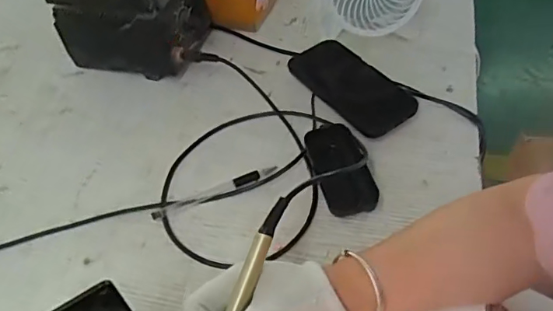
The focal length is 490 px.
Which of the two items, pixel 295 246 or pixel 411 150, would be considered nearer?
pixel 295 246

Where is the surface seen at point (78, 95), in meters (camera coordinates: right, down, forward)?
(-0.227, -0.071, 0.607)

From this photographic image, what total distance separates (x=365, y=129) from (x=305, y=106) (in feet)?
0.257

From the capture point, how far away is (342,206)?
0.464 meters

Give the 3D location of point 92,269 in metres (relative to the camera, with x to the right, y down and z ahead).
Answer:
(-0.162, 0.102, 0.469)

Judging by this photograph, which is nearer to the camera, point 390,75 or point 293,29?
point 390,75

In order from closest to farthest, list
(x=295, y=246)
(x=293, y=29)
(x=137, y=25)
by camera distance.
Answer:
(x=295, y=246) → (x=137, y=25) → (x=293, y=29)

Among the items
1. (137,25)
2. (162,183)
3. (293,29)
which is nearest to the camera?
(162,183)

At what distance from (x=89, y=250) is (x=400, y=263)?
0.932ft

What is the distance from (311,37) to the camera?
0.668 metres

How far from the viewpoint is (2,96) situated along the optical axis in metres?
0.605

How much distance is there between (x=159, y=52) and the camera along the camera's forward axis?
59.0 cm

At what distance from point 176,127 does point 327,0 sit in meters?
0.230

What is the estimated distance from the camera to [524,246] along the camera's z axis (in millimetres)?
390

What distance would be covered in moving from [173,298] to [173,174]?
132 mm

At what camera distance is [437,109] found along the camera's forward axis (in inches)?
21.89

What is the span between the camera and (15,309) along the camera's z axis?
0.444 m

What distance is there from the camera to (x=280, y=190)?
1.667 feet

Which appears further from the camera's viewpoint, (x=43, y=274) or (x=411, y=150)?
(x=411, y=150)

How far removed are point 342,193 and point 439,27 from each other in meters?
0.334

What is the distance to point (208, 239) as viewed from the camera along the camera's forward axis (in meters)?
0.478

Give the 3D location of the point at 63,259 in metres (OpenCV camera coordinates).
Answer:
(-0.189, 0.093, 0.475)

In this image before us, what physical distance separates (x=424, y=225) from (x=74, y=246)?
0.319m
